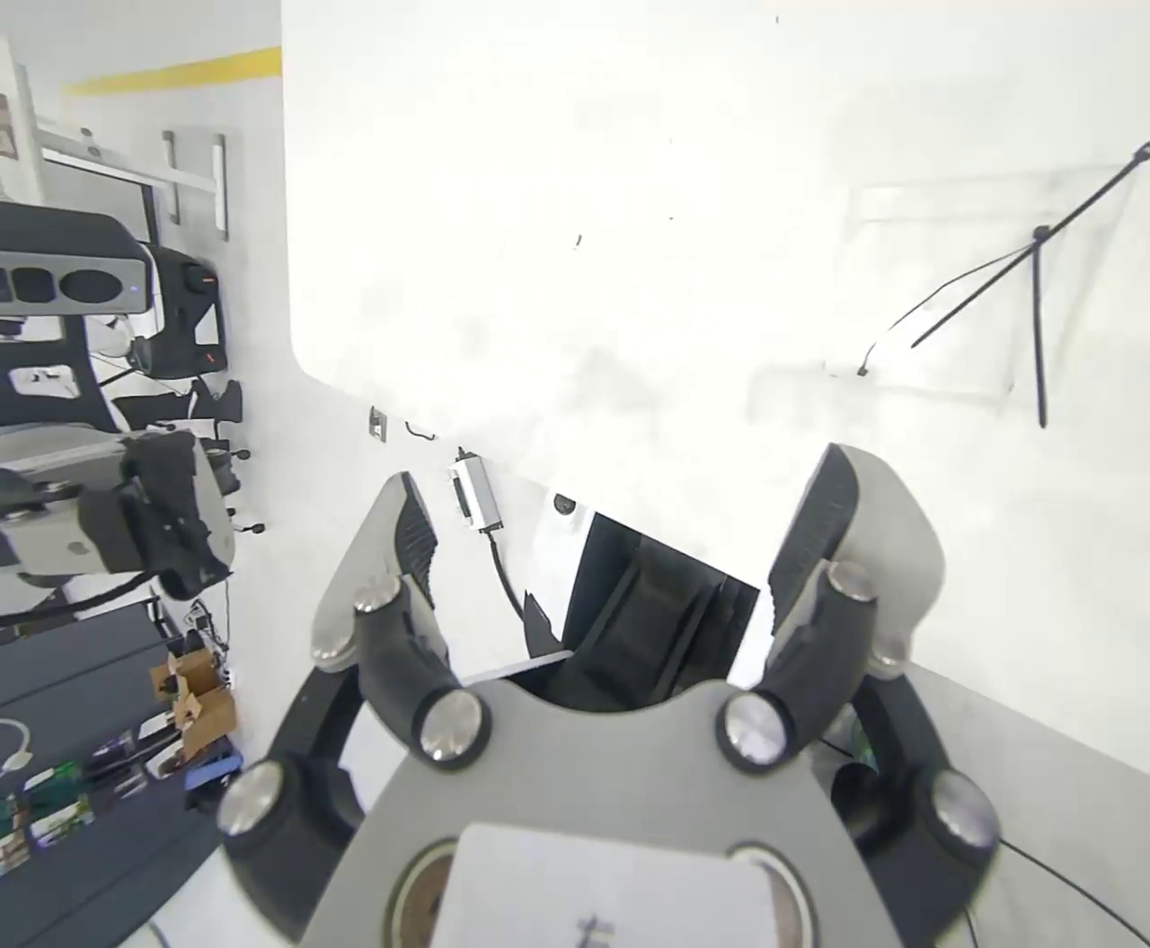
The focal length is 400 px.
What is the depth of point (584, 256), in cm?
31.6
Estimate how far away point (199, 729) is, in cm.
319.8
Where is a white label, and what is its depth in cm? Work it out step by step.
Location: (517, 887)
Edge pixels: (447, 886), (769, 886)
Size in pixels = 769 - 447 = 322 px
Physical size ~ 3.7 cm
Distance from the camera = focal length * physical size / size in pixels = 400 * 3.7 / 322 = 4.6 cm
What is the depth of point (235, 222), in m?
2.073
